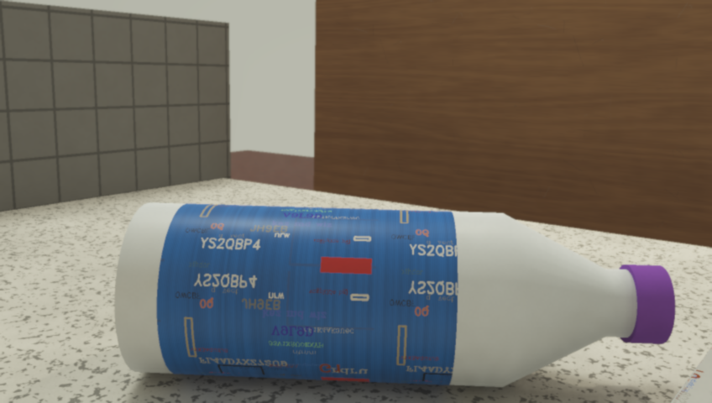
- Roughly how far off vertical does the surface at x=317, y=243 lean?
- 49 degrees.
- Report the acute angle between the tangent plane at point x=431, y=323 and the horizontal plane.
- 86 degrees.
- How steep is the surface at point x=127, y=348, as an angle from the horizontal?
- 65 degrees.
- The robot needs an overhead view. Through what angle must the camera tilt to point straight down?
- 80 degrees.
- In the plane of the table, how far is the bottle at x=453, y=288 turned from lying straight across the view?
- 3 degrees.
